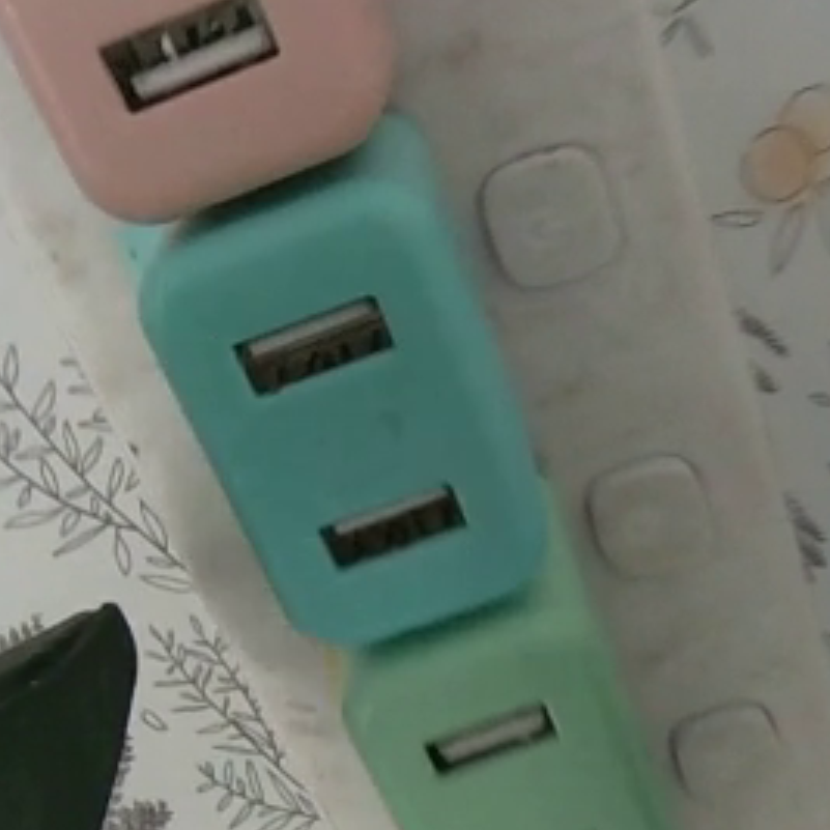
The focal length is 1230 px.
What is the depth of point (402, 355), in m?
0.101
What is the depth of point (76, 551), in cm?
18.8
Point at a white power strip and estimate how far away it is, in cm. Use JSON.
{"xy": [753, 744], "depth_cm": 17.9}
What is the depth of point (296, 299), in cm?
9.8
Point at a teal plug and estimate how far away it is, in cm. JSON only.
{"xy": [312, 315], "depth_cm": 9.9}
